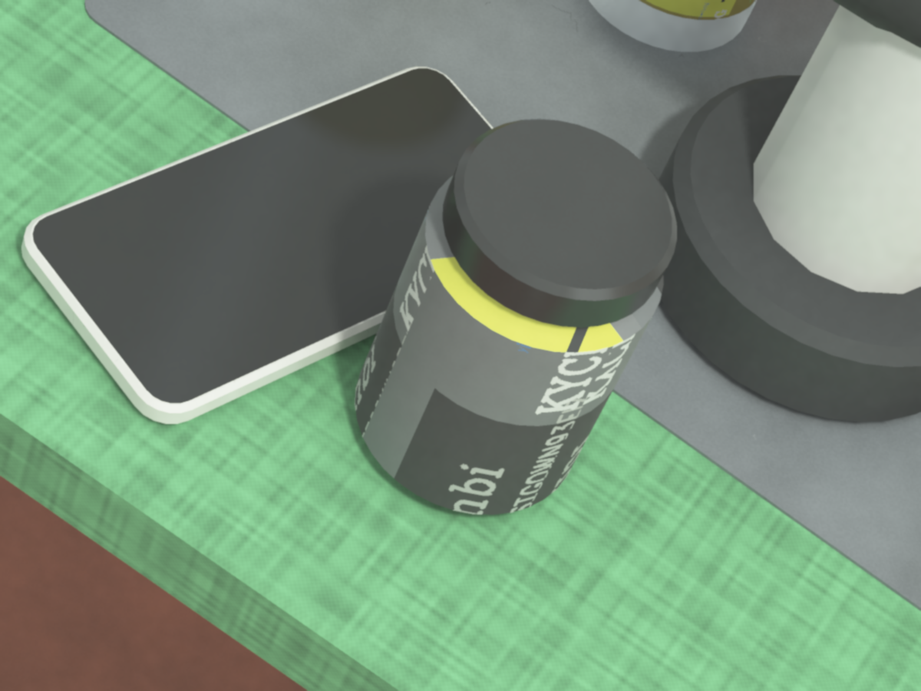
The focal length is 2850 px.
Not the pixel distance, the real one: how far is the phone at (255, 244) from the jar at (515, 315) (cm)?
~11.6 cm
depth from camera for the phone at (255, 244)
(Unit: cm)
~79.7 cm
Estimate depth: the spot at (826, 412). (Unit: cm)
~82.0 cm
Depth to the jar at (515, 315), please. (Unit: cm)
~70.8 cm
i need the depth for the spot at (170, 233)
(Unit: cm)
~79.1 cm
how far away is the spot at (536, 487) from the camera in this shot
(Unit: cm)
~76.4 cm
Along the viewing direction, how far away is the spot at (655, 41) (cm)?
~90.0 cm
